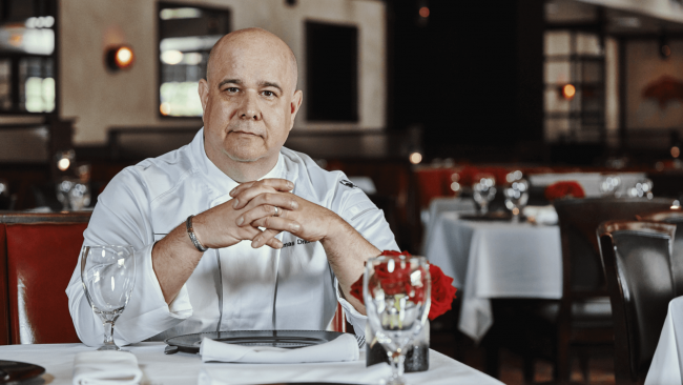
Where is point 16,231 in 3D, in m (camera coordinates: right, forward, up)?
(-0.71, 1.64, -0.09)

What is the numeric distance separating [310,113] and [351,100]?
847 millimetres

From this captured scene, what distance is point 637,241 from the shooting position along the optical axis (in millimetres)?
1778

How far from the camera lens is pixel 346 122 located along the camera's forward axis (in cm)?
1148

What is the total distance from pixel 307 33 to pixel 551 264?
7923mm

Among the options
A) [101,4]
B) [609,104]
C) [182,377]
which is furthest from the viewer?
[609,104]

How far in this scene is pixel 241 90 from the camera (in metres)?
1.55

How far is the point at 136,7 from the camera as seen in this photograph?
29.1ft

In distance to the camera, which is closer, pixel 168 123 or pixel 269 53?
pixel 269 53

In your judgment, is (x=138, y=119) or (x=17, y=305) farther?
(x=138, y=119)

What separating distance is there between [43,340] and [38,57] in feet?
25.0

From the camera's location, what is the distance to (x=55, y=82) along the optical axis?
8047 mm

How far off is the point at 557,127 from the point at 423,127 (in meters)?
5.14

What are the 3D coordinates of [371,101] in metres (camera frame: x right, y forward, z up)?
(0.47, 11.86, 1.43)

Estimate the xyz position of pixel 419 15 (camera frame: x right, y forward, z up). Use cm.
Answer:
(103, 995, 233)

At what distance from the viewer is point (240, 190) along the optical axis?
1314 millimetres

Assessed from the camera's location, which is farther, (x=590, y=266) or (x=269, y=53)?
(x=590, y=266)

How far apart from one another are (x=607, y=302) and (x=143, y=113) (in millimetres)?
7104

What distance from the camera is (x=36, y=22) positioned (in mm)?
8250

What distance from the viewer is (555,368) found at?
9.96 ft

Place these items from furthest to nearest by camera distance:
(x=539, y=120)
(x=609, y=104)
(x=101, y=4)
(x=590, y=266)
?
1. (x=609, y=104)
2. (x=539, y=120)
3. (x=101, y=4)
4. (x=590, y=266)

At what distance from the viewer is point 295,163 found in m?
1.68

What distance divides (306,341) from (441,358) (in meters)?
0.21
